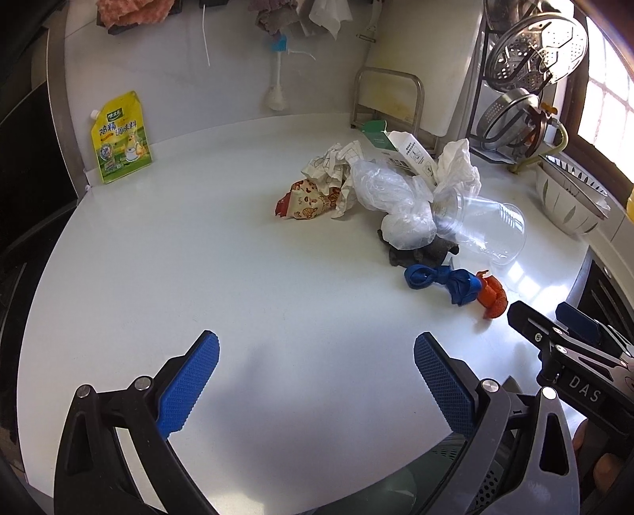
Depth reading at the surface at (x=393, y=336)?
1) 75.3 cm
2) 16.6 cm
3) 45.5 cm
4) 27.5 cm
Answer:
2
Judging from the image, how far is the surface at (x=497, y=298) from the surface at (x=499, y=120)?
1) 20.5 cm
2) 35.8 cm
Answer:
2
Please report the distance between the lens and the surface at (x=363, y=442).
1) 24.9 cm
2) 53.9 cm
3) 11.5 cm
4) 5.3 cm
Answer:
3
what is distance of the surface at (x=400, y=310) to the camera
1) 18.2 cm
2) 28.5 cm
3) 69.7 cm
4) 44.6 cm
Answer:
1
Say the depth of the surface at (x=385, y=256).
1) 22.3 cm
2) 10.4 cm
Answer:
1
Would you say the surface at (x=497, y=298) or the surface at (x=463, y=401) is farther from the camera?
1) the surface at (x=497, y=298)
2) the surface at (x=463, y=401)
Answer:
1
